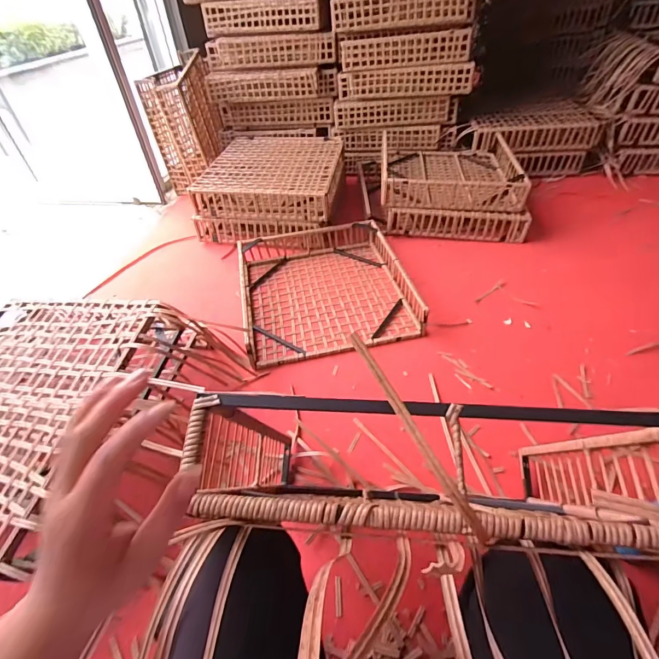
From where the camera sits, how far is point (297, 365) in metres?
1.294

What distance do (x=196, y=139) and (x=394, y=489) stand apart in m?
1.920

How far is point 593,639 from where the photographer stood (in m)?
0.529

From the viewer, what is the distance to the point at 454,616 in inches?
13.79

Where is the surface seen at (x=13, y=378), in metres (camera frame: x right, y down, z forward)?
(-0.854, 0.130, 1.004)

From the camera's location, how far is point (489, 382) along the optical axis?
1227 mm

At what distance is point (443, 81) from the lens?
1.825 meters

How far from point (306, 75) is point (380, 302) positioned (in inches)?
54.57

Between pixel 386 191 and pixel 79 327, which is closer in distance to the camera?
pixel 79 327

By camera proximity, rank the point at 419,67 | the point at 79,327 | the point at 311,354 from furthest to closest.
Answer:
the point at 419,67 > the point at 311,354 > the point at 79,327

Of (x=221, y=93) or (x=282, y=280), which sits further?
(x=221, y=93)

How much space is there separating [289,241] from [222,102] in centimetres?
107.7

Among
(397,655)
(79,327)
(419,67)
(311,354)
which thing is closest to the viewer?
(397,655)

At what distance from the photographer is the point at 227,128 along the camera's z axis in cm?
221.1

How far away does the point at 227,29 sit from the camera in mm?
1849

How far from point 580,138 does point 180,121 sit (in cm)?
217.7

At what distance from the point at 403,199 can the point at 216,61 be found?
135.1 cm

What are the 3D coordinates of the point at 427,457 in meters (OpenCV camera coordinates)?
(0.097, 0.125, 0.381)

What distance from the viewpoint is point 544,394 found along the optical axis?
3.864ft

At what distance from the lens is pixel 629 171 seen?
6.754 feet

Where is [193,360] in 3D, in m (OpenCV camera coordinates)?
(-0.423, 0.093, 1.158)

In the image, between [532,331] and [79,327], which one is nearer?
[79,327]

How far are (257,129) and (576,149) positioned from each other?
1.862 metres
